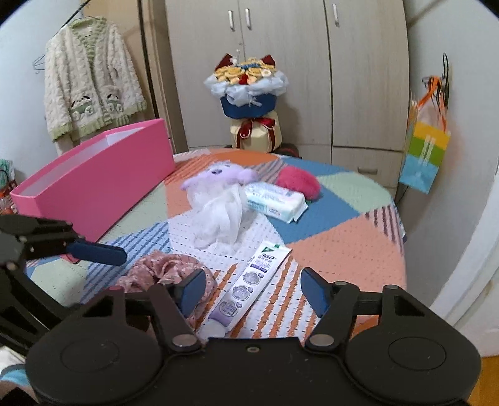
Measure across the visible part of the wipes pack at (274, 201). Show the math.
Physical span: about 4.3 cm
Edge pixels: (269, 217), (279, 186)
Span in pixels = sqrt((279 - 269)^2 + (217 - 186)^2) = 33 px
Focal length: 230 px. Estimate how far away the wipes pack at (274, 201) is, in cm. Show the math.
Distance = focal length * physical span / span in pixels = 230 * 4.3 / 33 = 30.0 cm
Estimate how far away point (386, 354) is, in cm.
4.5
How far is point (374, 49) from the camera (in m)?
0.645
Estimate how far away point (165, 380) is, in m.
0.040
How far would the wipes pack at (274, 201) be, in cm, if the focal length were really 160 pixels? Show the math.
Distance = focal length * physical span / span in pixels = 160 * 4.3 / 33 = 20.8 cm
